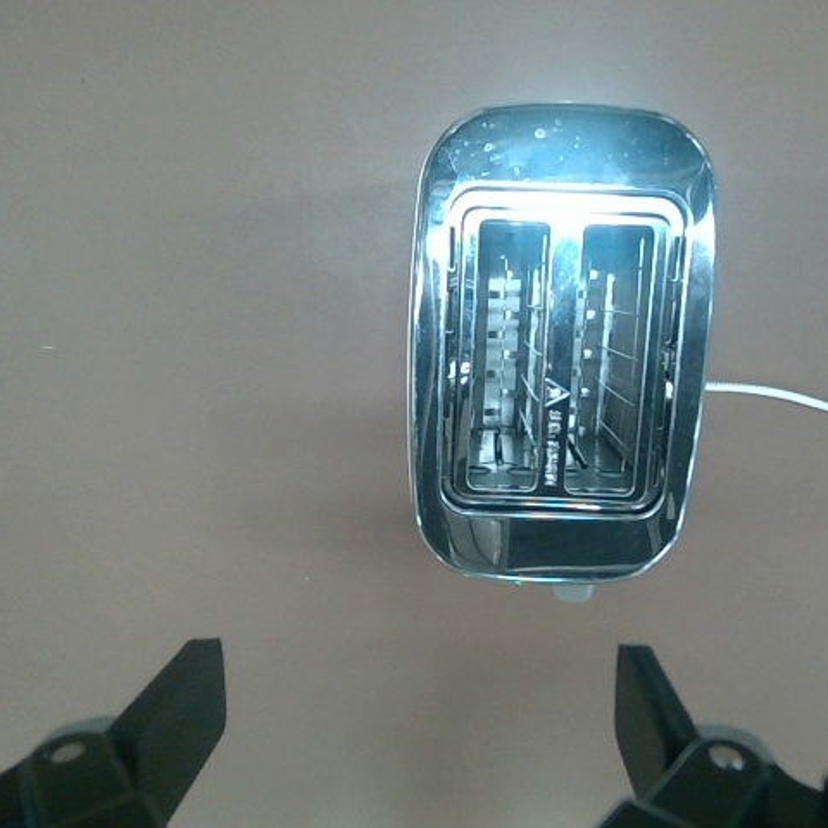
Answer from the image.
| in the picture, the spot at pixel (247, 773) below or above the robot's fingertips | below |
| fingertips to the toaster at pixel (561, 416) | 202 millimetres |
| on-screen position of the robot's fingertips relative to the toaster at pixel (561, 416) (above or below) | below |
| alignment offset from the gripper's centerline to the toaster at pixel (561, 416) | right: 60 millimetres, up: 38 millimetres |
